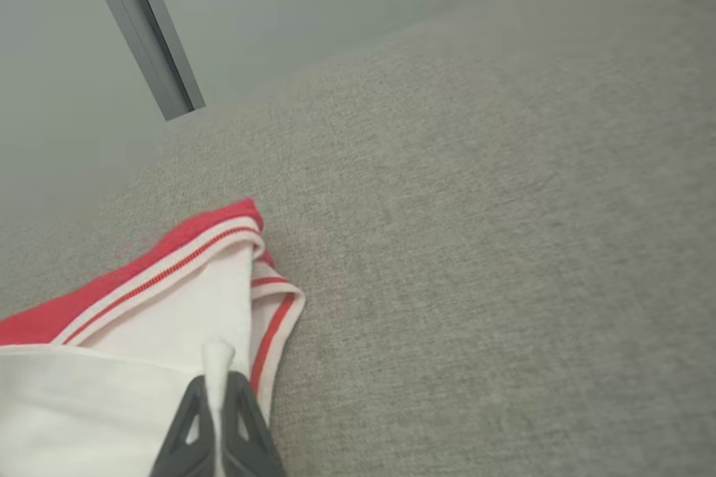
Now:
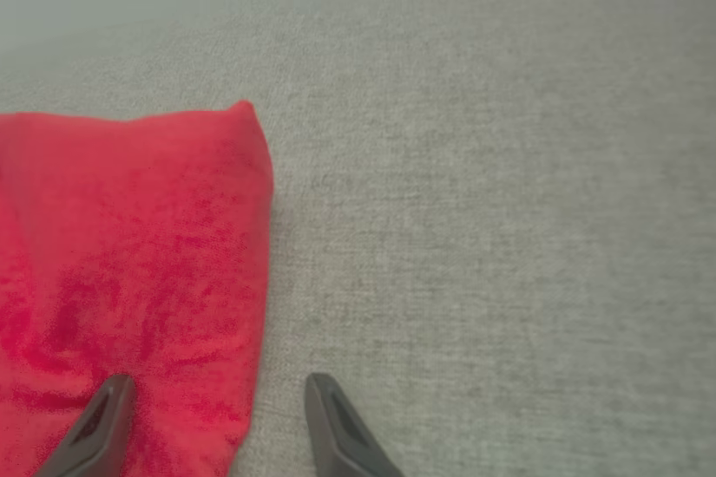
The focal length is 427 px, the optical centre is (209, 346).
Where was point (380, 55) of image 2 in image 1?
[121, 220]
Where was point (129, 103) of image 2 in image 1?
out of view
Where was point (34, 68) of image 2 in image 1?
out of view
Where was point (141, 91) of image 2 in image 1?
out of view
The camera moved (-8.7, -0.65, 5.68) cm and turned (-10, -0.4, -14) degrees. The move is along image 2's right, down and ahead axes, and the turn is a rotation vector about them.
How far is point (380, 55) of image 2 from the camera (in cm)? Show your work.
Match in image 1: (121, 220)
Lens distortion: small
Corrected for the turn = (121, 220) rotated by (10, 0.4, 14) degrees = (163, 115)
Parallax in x = 163 − 380 = -217 px
Pixels from centre = 163 − 209 = -46 px
Depth = (focal length × move right − pixels from centre × move ahead) / parallax = (427 × (-8.7) − (-46) × 5.68) / (-217) = (-3714.9 − (-261.28)) / (-217) = -3453.62 / (-217) = 15.9 cm
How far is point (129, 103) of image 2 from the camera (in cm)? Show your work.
Match in image 1: out of view, so can't triangulate
Estimated depth ≈ 18.1 cm
